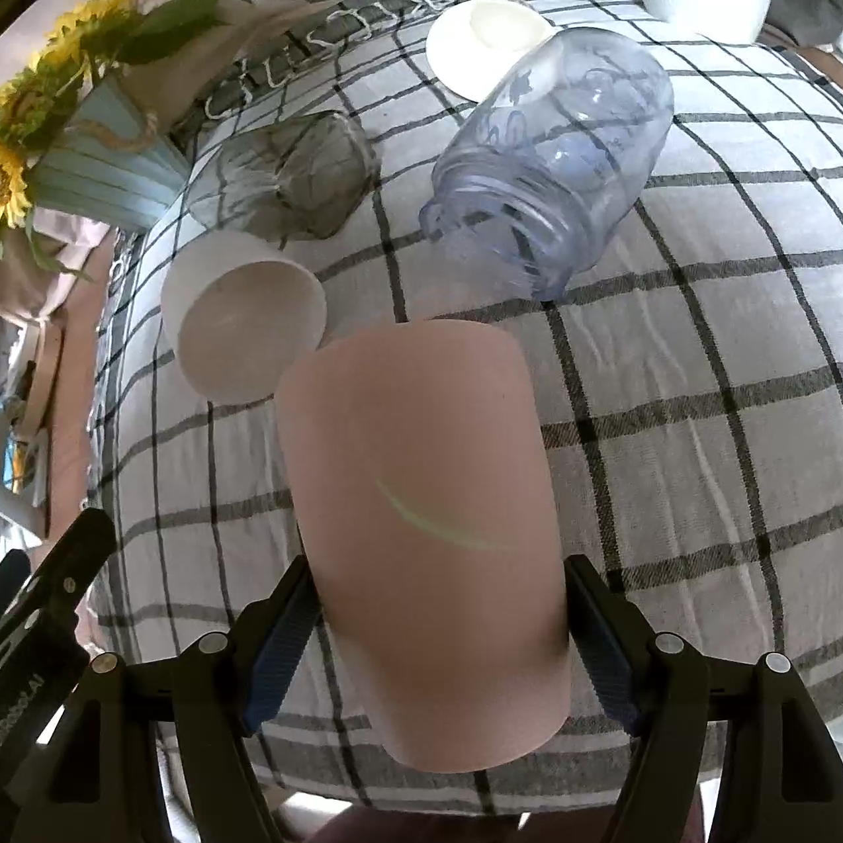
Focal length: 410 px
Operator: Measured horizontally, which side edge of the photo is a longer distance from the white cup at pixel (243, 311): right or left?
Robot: right
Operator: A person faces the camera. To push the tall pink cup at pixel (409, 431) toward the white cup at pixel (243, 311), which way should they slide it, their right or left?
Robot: right
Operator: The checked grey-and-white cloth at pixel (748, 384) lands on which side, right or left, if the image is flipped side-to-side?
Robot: left
